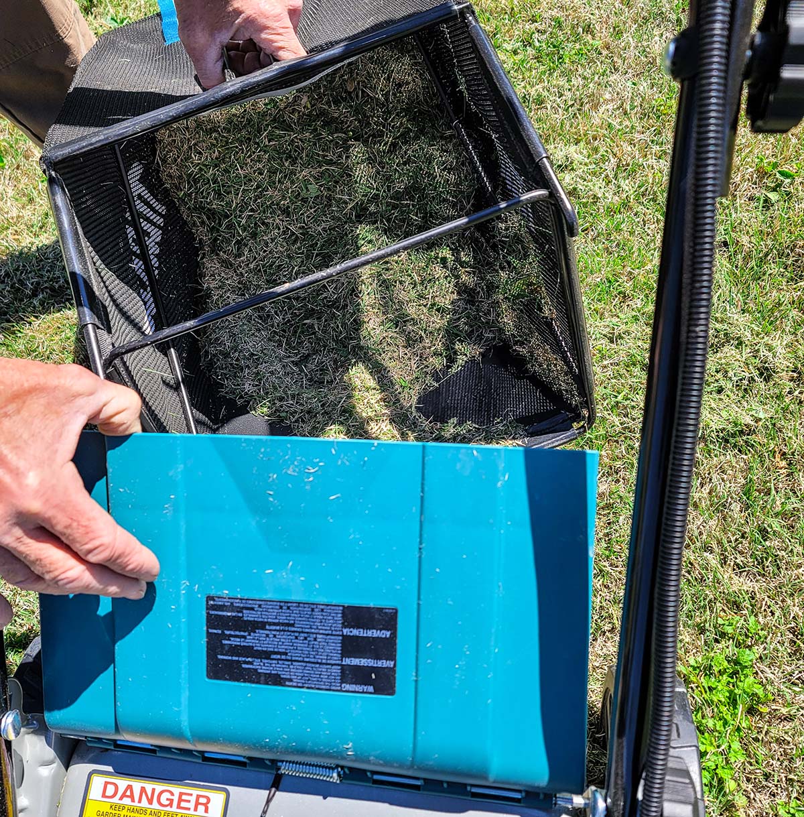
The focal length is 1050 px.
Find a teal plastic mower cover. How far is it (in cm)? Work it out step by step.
Position in the image: (339, 605)
Edge pixels: (45, 597), (588, 618)
Span in pixels = sqrt((588 - 45)^2 + (618 - 597)^2) = 543 px
True span ≈ 37.1 cm
Distance = focal length * true span / span in pixels = 1050 * 37.1 / 543 = 71.7 cm
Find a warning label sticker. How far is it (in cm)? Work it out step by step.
Position in the image: (301, 645)
Edge pixels: (207, 635), (394, 655)
Span in pixels = sqrt((394 - 207)^2 + (655 - 635)^2) = 188 px
True span ≈ 12.9 cm
Distance = focal length * true span / span in pixels = 1050 * 12.9 / 188 = 72.0 cm
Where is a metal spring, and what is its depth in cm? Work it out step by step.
Position in the image: (311, 771)
Edge pixels: (276, 767), (342, 775)
Span in pixels = sqrt((342 - 276)^2 + (775 - 767)^2) = 66 px
True span ≈ 4.6 cm
Distance = focal length * true span / span in pixels = 1050 * 4.6 / 66 = 73.2 cm
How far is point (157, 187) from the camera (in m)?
1.022
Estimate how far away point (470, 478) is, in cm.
70.9
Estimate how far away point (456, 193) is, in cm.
104.6
